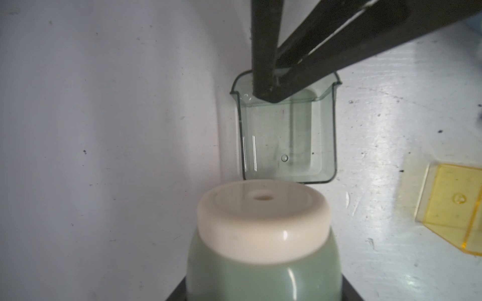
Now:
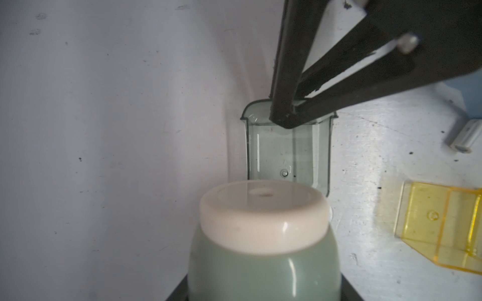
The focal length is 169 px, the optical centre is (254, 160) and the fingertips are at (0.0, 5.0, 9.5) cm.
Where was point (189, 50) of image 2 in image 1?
[186, 22]
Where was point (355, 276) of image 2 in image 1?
[371, 260]
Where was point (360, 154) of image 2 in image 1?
[382, 135]
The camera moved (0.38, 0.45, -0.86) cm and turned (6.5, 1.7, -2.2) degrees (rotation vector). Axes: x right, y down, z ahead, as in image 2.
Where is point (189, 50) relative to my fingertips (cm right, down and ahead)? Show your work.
Match in image 1: (186, 22)
Lens distortion: small
Without the rotation = (186, 22) rotated by (-6.5, -1.7, 2.2) degrees = (191, 48)
Disparity in x = 191 - 189 = 2 px, too small to triangulate
Estimated depth ≈ 13.3 cm
Right of the camera ≈ -5.2 cm
Down from the camera ≈ -8.2 cm
From the fingertips = (right, down, depth) - fingertips = (-5.2, -8.2, 13.3) - (0.0, 5.0, 9.5) = (-5.2, -13.2, 3.8) cm
Between the fingers? no
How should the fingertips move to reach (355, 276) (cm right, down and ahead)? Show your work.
Match in image 1: (371, 260)
Lens distortion: small
Without the rotation = (371, 260) rotated by (-6.5, -1.7, 2.2) degrees = (368, 290)
Disparity in y = 290 - 276 = 14 px
Pixels from centre = 290 - 160 = 130 px
Depth = (focal length * move down - pixels from centre * move ahead) / disparity = (169 * 0.45 - 130 * (-0.86)) / 14 = (76.05 - (-111.8)) / 14 = 187.85 / 14 = 13.4 cm
Right of the camera ≈ 8.0 cm
Down from the camera ≈ 8.6 cm
From the fingertips = (right, down, depth) - fingertips = (8.0, 8.6, 13.4) - (0.0, 5.0, 9.5) = (8.0, 3.6, 3.9) cm
Between the fingers? no
